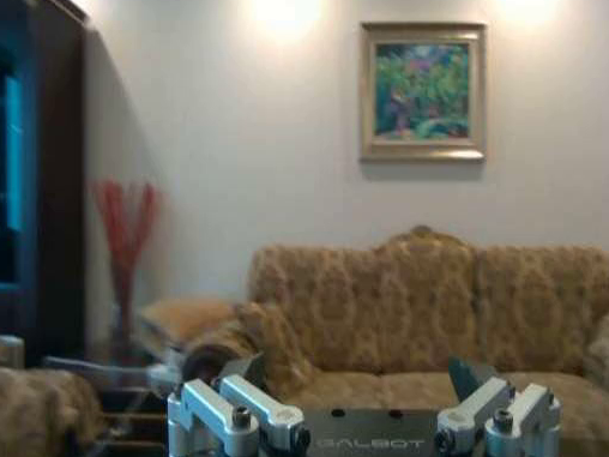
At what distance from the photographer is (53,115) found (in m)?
2.425

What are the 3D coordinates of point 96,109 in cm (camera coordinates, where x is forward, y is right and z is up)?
(271.7, -137.3, 59.2)

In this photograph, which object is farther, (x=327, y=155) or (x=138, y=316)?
(x=327, y=155)

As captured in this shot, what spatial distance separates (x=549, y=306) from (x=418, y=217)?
32.68 inches

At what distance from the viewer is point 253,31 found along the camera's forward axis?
8.537 ft

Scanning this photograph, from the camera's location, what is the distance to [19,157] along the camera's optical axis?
2300 mm

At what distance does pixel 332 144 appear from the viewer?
2.516m

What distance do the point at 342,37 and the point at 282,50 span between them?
39.6cm

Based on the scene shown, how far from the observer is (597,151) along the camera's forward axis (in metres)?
2.297

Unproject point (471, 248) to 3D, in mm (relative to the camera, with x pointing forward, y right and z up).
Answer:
(2189, 976, -88)

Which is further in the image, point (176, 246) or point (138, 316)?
point (176, 246)

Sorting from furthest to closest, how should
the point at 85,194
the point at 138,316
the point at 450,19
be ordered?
the point at 85,194, the point at 450,19, the point at 138,316

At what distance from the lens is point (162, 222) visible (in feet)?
8.644

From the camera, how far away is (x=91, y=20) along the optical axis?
2739 millimetres

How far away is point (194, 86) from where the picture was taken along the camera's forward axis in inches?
103.91

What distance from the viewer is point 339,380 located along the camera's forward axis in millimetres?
1922

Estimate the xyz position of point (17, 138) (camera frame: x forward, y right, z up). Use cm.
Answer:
(233.6, -160.8, 37.9)

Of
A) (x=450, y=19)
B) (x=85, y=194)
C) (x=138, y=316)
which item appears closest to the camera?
(x=138, y=316)

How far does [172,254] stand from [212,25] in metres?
1.160

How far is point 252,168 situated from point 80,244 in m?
1.172

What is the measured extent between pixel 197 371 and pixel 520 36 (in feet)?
7.851

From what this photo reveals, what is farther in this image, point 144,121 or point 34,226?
point 144,121

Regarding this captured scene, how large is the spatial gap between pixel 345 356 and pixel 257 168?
1080 millimetres
